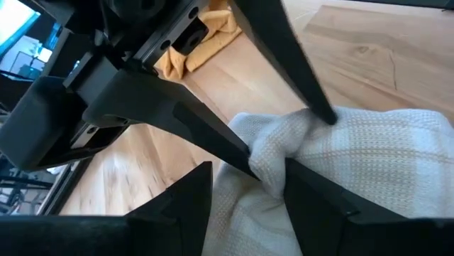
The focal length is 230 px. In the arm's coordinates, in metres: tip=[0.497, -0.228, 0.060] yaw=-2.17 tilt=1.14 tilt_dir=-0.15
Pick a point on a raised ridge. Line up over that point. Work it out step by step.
Raised ridge: pixel (273, 160)
Going straight down, the gripper lands at: (250, 170)
Error right in the image: about 0.014 m
Error up in the image: about 0.000 m
Image right, in the arm's axes = (cos(yaw), sin(yaw)) = (cos(-2.17), sin(-2.17)) = (-0.564, -0.826)
Image up, in the arm's axes = (-sin(yaw), cos(yaw)) = (0.826, -0.564)
Move = error right * image right + error up * image up = 0.014 * (-0.564, -0.826) + 0.000 * (0.826, -0.564) = (-0.008, -0.012) m
Goal = tip + move = (0.497, -0.228) + (-0.008, -0.012) = (0.489, -0.240) m
Length of the move = sqrt((-0.008)^2 + (-0.012)^2) = 0.014 m
Lined up before the move (within 0.02 m)? 0.014 < 0.02, so yes
